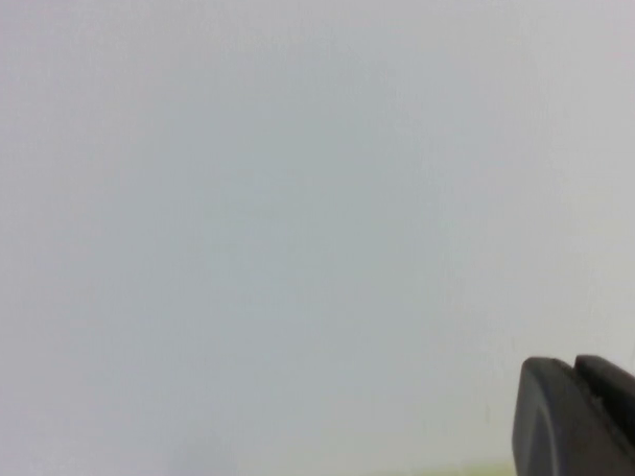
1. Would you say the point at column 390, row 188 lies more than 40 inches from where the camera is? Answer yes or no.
No
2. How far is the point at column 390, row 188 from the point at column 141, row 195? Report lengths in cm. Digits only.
20.5
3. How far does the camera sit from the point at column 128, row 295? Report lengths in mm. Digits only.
543
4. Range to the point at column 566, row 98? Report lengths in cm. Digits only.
49.7
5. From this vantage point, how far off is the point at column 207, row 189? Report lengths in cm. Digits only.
52.0
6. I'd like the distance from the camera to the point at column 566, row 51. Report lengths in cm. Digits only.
48.9
